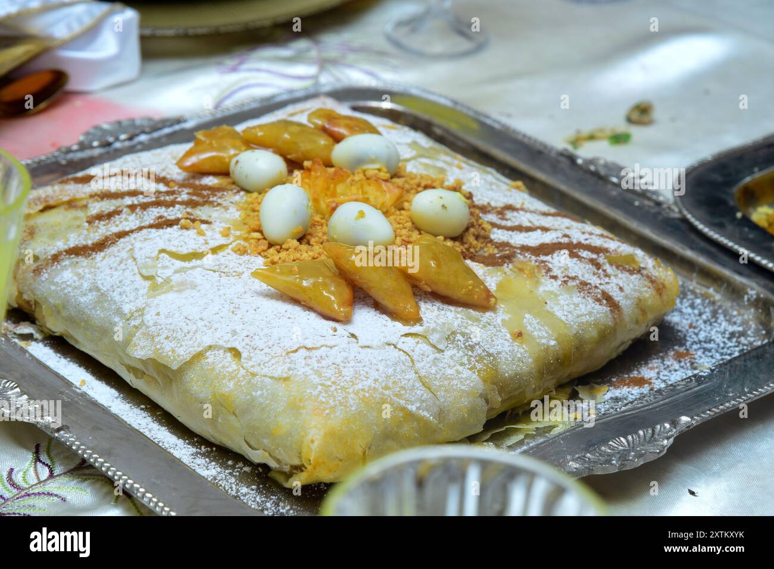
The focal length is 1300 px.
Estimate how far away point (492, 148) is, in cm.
79.0
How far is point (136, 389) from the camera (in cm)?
60.3
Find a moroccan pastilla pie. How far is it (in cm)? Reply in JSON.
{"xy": [322, 296], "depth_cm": 57.3}
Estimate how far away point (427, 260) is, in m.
0.591
